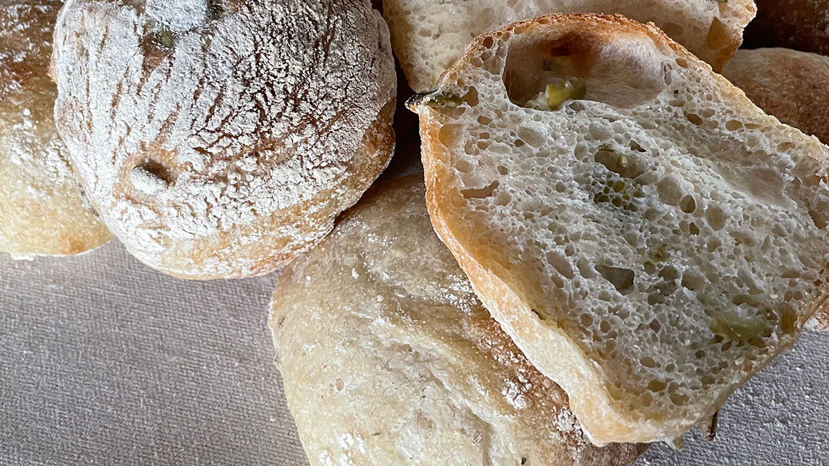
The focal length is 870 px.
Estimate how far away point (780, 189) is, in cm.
18.8
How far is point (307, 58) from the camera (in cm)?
20.1
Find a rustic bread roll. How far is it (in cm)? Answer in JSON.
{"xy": [629, 218], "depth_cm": 18.1}
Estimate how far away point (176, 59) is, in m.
0.20
